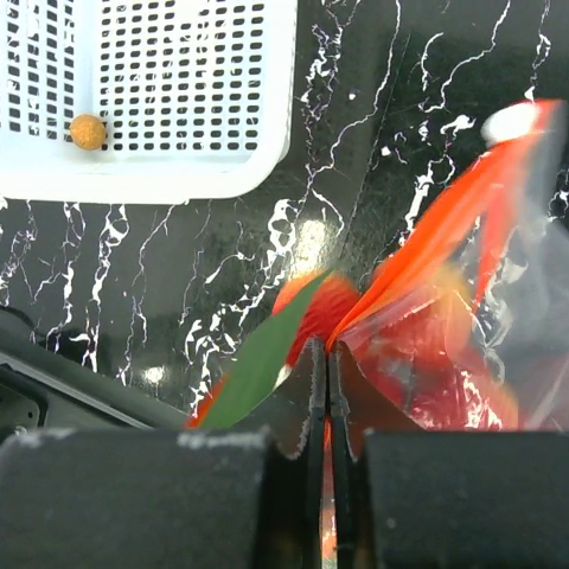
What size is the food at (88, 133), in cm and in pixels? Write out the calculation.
True size ~ 2.8 cm
Opposite edges: (88, 115), (88, 149)
Size in the image = 149 - 115 = 34 px
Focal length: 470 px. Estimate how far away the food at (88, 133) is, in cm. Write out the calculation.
Distance = focal length * true size / size in the image = 470 * 2.8 / 34 = 38.7 cm
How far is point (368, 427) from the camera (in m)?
0.081
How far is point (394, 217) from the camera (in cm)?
33.9
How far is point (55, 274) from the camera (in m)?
0.433
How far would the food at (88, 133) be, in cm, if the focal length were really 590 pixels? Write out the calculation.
Distance = focal length * true size / size in the image = 590 * 2.8 / 34 = 48.6 cm
